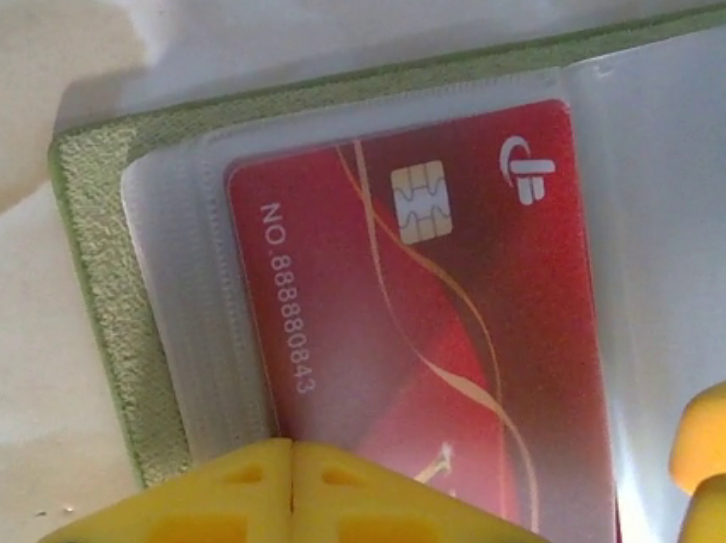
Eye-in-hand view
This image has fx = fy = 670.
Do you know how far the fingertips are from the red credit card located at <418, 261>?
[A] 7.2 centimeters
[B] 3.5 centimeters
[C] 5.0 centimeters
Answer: B
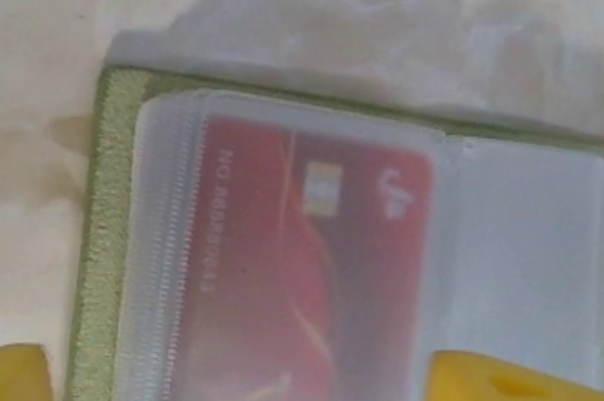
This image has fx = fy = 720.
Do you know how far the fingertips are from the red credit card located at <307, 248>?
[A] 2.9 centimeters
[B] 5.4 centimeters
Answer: B
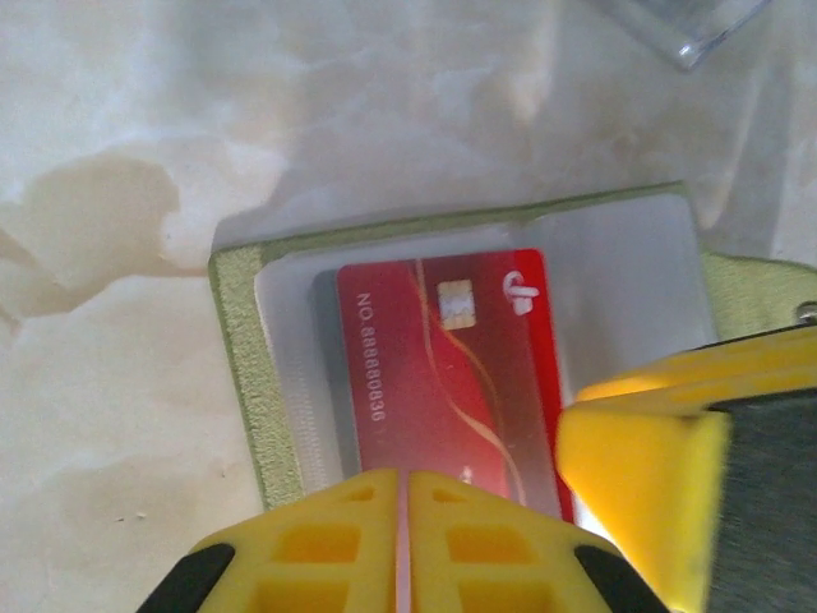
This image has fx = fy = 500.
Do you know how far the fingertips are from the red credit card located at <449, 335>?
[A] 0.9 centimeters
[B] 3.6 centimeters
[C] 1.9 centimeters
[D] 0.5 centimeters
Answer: B
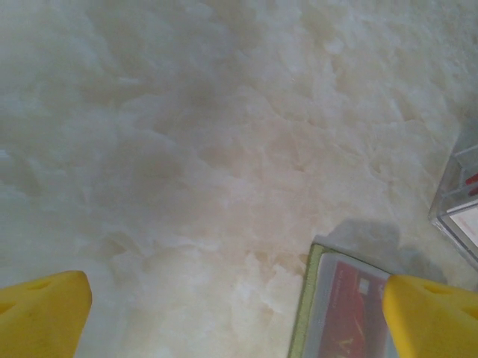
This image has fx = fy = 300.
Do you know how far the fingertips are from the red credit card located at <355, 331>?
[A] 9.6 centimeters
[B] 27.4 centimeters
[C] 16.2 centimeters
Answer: C
